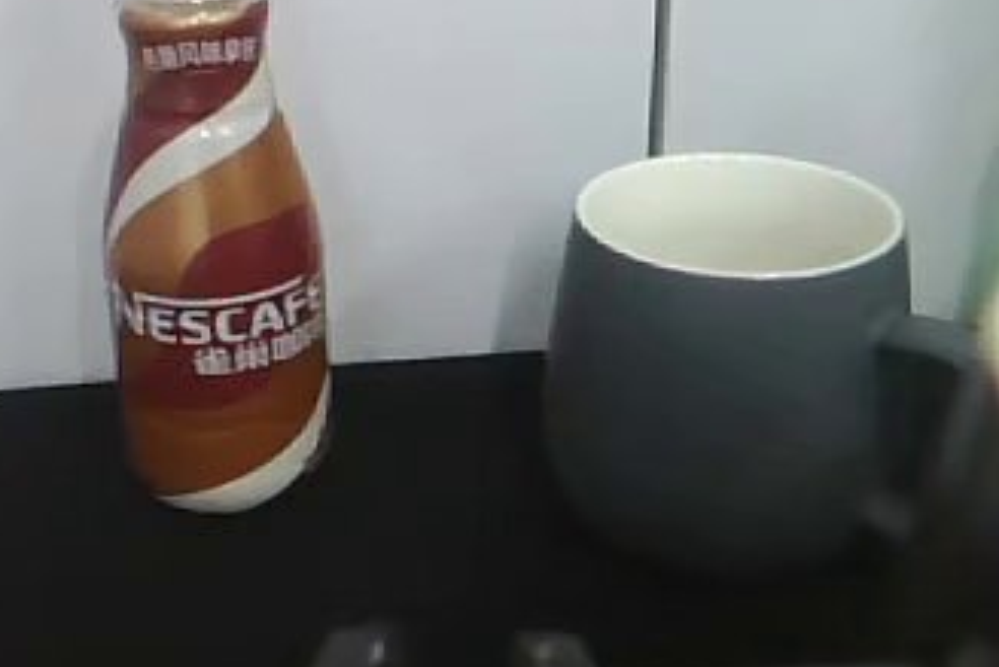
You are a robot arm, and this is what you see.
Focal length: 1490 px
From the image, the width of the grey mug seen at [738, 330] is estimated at 8.1 centimetres.
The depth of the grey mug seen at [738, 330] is 33.2 centimetres.
